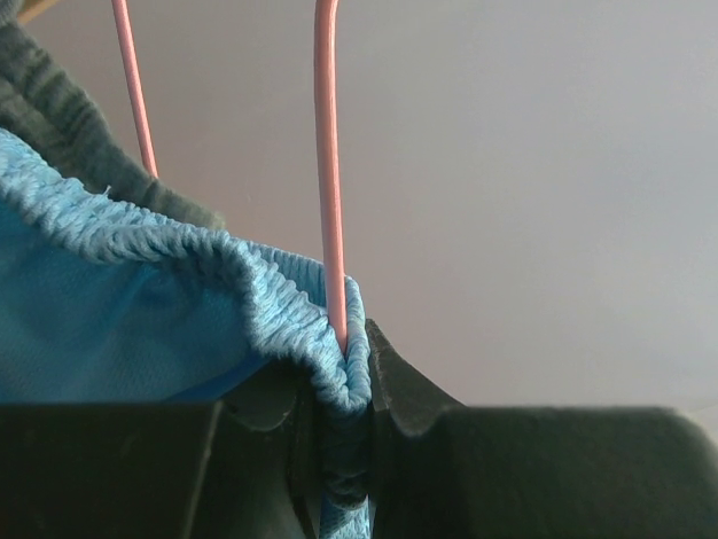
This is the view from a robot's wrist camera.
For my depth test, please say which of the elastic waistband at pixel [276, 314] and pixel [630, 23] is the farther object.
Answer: I think pixel [630, 23].
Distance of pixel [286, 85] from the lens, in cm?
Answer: I'd say 44.0 centimeters.
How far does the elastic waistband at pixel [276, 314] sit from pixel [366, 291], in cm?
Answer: ~49.3 centimeters
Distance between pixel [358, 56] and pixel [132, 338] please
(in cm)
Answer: Close to 37.3 centimeters.
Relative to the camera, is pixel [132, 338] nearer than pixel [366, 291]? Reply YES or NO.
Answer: YES
